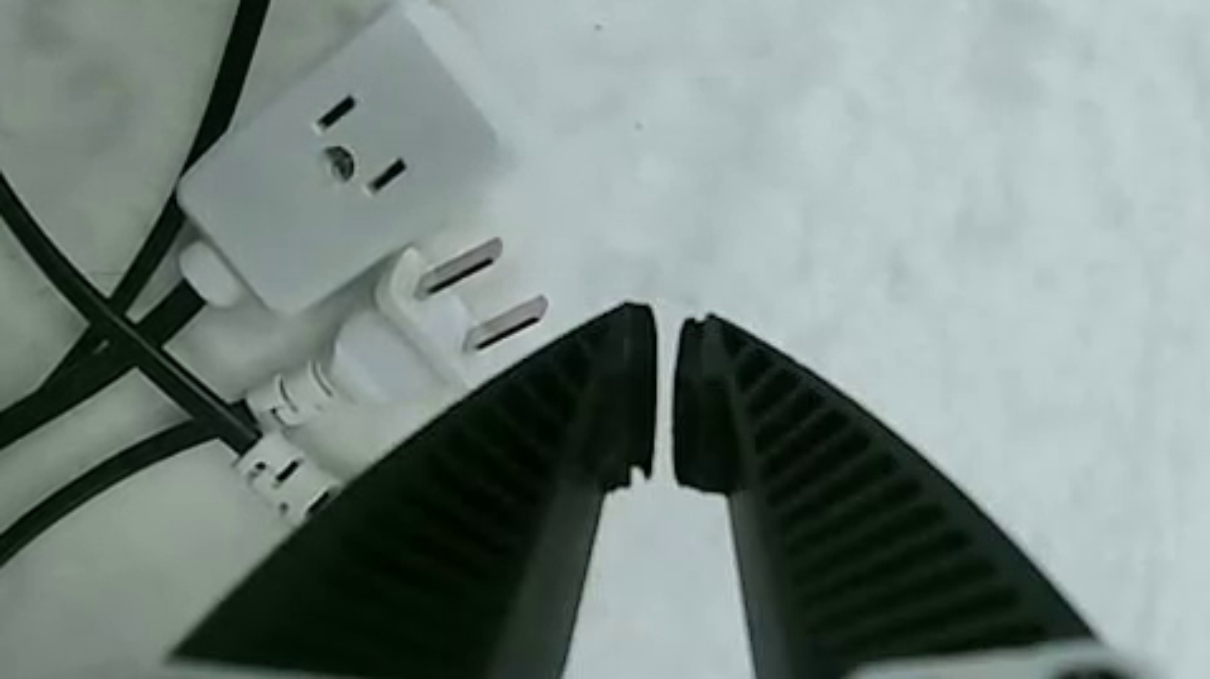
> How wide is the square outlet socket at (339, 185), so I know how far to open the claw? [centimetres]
3.0 centimetres.
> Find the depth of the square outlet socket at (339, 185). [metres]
0.173 metres.
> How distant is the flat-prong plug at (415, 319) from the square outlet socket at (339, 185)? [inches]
0.9 inches.
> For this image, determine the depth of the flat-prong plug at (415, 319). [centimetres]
18.0 centimetres.
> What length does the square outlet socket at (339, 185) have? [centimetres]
4.9 centimetres.
